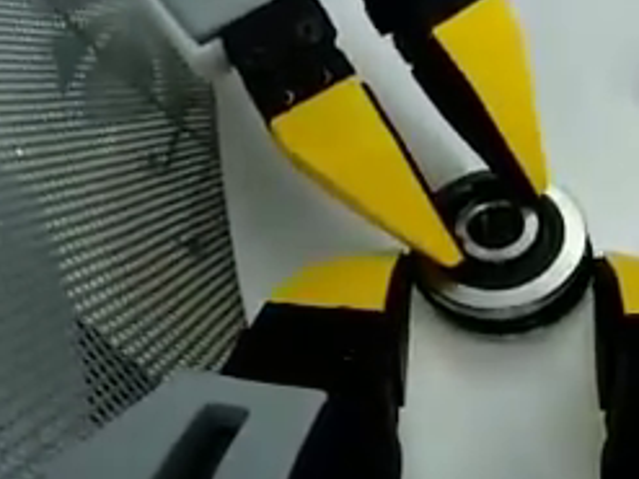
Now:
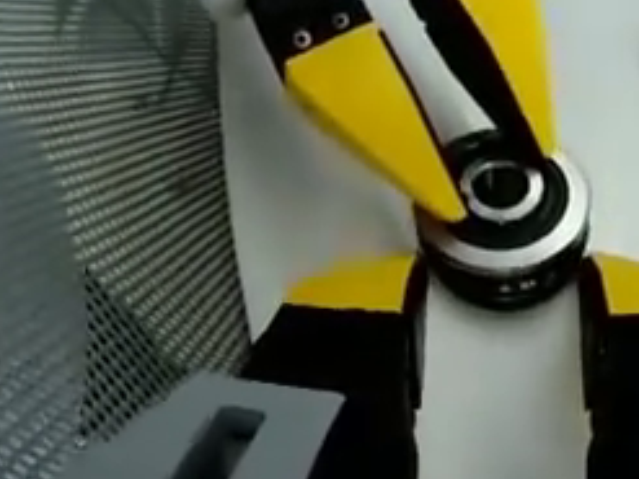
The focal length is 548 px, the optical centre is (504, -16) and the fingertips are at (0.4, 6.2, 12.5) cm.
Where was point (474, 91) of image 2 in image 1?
[465, 133]
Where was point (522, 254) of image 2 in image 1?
[521, 292]
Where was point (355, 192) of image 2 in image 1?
[355, 239]
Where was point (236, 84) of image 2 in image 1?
[235, 141]
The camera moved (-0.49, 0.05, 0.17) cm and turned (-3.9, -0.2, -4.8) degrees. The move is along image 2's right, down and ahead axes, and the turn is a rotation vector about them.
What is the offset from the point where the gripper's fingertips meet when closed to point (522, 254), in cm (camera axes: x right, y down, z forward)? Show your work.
Match in image 1: (521, 292)
Lens distortion: too large to triangulate
Depth by eye ≈ 10.8 cm
Right of the camera ≈ 0.4 cm
Down from the camera ≈ 5.8 cm
Offset = (right, down, depth) - fingertips = (0.4, 5.8, 10.8) - (0.4, 6.2, 12.5) = (0.0, -0.4, -1.7) cm
Would the fingertips close on that exact spot? yes
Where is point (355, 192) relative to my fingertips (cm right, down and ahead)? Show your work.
Match in image 1: (355, 239)
Lens distortion: too large to triangulate
Depth by eye ≈ 14.1 cm
Right of the camera ≈ -4.2 cm
Down from the camera ≈ 5.8 cm
Offset = (right, down, depth) - fingertips = (-4.2, 5.8, 14.1) - (0.4, 6.2, 12.5) = (-4.6, -0.4, 1.6) cm
Would the fingertips close on that exact spot? no
